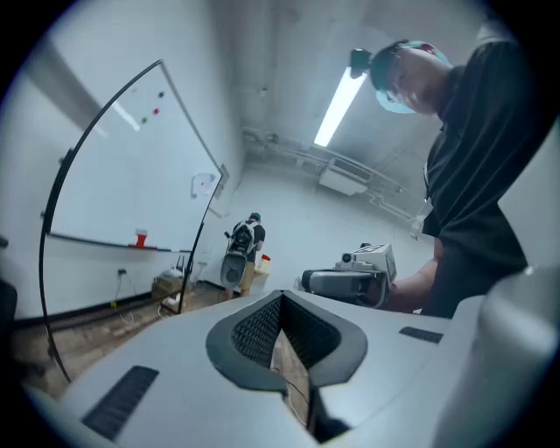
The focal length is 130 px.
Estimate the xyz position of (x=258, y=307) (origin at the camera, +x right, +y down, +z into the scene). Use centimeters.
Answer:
(-1.4, 5.5, 7.8)

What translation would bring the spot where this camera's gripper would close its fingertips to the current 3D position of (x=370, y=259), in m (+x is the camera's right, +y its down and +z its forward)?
(0.139, 0.004, 0.077)

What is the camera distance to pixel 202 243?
2.229 m

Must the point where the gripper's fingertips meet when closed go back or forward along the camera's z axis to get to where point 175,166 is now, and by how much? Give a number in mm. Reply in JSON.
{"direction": "forward", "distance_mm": 625}

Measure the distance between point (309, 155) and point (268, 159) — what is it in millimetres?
993

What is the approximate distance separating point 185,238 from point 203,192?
465mm

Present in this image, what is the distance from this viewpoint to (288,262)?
8.829 feet

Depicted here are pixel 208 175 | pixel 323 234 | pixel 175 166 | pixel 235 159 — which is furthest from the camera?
pixel 323 234

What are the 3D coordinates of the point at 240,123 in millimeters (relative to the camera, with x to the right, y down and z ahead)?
(-742, -1865, 2053)

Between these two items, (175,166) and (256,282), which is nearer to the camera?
(175,166)

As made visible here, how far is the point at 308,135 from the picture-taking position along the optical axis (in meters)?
2.052

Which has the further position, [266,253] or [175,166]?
[266,253]

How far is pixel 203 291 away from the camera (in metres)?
2.105

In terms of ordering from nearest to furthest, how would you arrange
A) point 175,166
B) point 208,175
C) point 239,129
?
point 175,166 → point 208,175 → point 239,129

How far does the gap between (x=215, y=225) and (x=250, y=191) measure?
1077 millimetres

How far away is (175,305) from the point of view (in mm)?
1327

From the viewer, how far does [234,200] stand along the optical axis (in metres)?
2.855

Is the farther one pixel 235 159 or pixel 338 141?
pixel 235 159

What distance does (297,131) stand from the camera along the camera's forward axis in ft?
6.729

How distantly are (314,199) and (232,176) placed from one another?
1.891 meters

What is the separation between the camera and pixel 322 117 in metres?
1.651

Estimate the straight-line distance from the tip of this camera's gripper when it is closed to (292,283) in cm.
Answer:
279.2

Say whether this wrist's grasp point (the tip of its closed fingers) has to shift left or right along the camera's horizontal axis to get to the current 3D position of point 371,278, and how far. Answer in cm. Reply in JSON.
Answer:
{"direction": "right", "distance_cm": 11.6}

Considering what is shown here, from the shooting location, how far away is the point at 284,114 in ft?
5.813

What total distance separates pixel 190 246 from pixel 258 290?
1819 millimetres

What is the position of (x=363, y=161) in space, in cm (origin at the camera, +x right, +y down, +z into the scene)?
(171.3, -129.5, 231.1)

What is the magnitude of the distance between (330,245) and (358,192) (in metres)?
1.367
